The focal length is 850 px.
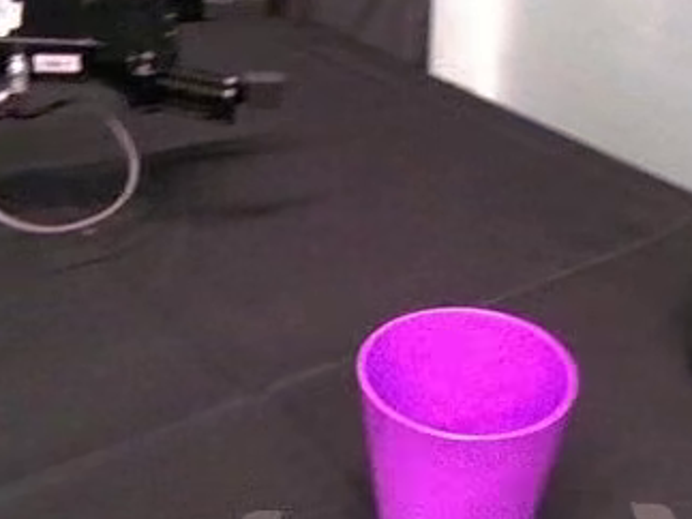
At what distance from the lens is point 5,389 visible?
1.213ft

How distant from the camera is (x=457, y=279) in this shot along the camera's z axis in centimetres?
45.4

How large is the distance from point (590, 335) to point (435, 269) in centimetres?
9.5

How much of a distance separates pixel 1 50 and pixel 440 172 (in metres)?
0.286

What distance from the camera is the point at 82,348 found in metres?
0.397

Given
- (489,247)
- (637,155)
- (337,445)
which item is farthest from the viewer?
(637,155)

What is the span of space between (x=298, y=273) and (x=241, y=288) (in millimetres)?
33

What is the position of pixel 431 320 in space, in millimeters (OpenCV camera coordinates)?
(29, 21, 286)

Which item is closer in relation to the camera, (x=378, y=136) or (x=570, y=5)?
(x=378, y=136)

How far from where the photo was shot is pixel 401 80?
76.0 centimetres

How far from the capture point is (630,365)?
38.5 centimetres

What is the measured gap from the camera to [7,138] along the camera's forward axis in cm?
61.8

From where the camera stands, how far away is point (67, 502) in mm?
312

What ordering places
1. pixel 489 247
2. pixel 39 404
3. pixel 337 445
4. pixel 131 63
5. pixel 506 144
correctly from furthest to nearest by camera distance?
1. pixel 506 144
2. pixel 489 247
3. pixel 131 63
4. pixel 39 404
5. pixel 337 445

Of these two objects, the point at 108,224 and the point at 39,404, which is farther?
the point at 108,224

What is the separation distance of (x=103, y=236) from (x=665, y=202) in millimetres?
351

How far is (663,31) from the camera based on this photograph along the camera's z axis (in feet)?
2.867

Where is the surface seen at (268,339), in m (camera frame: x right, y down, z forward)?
(-0.036, 0.038, 0.402)

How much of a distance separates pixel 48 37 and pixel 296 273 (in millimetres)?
171

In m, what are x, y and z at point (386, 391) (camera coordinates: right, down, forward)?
(0.014, 0.044, 0.280)

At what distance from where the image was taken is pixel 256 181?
0.561 m

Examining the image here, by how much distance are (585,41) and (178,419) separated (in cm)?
79.1

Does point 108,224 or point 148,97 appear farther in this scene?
point 108,224
